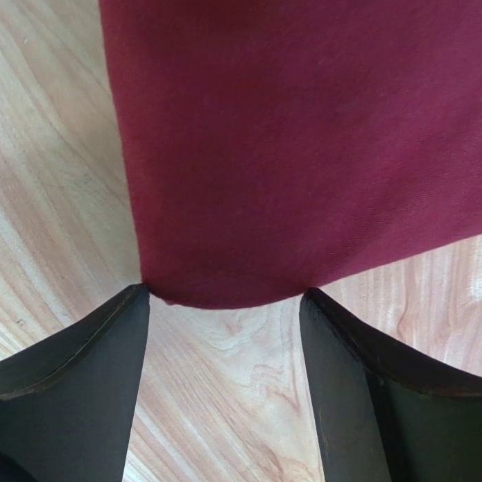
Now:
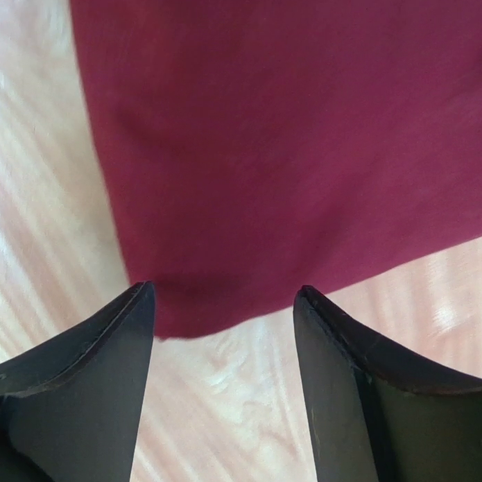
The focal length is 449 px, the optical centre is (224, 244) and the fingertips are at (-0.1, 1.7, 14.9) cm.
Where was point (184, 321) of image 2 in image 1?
[201, 292]
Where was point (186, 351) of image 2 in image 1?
[200, 316]
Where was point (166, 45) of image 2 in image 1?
out of view
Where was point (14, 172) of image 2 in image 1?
out of view
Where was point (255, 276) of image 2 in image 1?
[293, 250]
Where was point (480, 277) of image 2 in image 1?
out of view
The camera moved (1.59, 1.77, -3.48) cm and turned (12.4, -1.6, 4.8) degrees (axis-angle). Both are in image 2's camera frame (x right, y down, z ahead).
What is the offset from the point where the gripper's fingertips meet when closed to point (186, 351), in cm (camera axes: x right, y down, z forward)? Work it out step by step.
Same point in image 1: (200, 316)
Lens distortion: small
Without the rotation = (200, 316) rotated by (-12.4, 1.6, -4.8) degrees = (222, 422)
Parallax in y = 422 - 351 = 71 px
Pixels from centre = 422 - 244 = 178 px
Depth = (focal length * move down - pixels from centre * move ahead) / parallax = (449 * 1.77 - 178 * (-3.48)) / 71 = (794.73 - (-619.44)) / 71 = 1414.17 / 71 = 19.9 cm
Right of the camera = (x - centre x) * depth / focal length = (186 - 224) * 19.9 / 449 = -1.7 cm
Down from the camera = (y - centre y) * depth / focal length = (351 - 244) * 19.9 / 449 = 4.7 cm
Offset = (right, down, depth) - fingertips = (-1.7, 4.7, 19.9) - (-0.1, 1.7, 14.9) = (-1.6, 3.0, 5.0) cm
Is that point where the fingertips would close? no
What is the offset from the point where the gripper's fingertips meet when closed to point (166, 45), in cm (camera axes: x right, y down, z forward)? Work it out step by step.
Same point in image 1: out of view, so can't triangulate
Estimated depth ~ 14.4 cm
Right of the camera = (x - centre x) * depth / focal length = (166 - 224) * 14.4 / 449 = -1.9 cm
Down from the camera = (y - centre y) * depth / focal length = (45 - 244) * 14.4 / 449 = -6.4 cm
Offset = (right, down, depth) - fingertips = (-1.9, -6.4, 14.4) - (-0.1, 1.7, 14.9) = (-1.8, -8.1, -0.5) cm
Is that point where the fingertips would close? no
